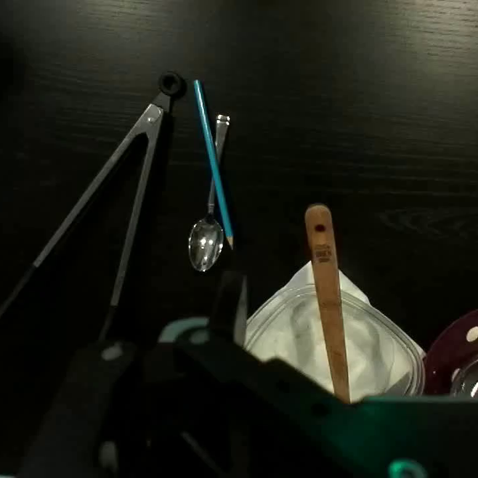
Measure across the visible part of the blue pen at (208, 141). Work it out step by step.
True size ~ 17.3 cm
Endpoints: (195, 80), (232, 247)
Size in the image = sqrt((232 - 195)**2 + (247 - 80)**2) = 171 px
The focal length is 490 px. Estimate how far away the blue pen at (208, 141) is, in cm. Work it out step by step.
Distance from the camera = focal length * true size / size in the image = 490 * 17.3 / 171 = 49.6 cm
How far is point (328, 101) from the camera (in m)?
0.486
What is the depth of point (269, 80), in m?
0.488
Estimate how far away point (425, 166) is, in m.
0.491
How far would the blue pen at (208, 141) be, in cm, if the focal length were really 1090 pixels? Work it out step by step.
Distance from the camera = focal length * true size / size in the image = 1090 * 17.3 / 171 = 110.3 cm
